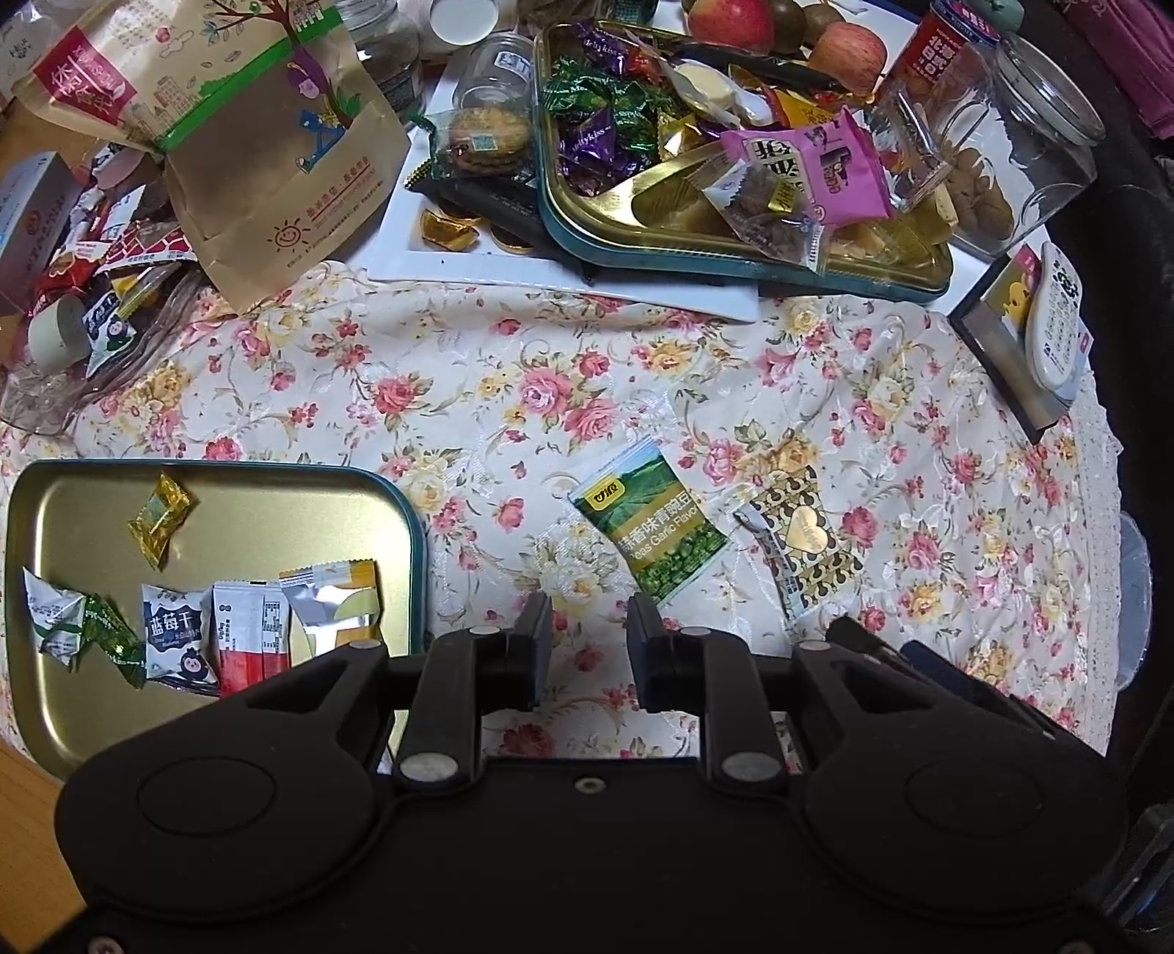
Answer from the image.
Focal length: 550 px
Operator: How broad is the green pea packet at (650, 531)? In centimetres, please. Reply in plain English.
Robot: The green pea packet at (650, 531) measures 4.8 cm across.
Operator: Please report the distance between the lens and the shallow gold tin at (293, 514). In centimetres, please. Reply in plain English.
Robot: The shallow gold tin at (293, 514) appears at a camera distance of 26.1 cm.
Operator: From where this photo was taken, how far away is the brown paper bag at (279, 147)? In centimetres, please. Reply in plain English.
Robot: Looking through the camera, the brown paper bag at (279, 147) is about 22.2 cm away.
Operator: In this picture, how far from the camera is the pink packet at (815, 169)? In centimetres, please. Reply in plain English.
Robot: From where the picture was taken, the pink packet at (815, 169) is about 26.4 cm away.
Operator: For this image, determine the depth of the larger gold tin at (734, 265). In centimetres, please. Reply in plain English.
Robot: The range from the camera to the larger gold tin at (734, 265) is 28.0 cm.
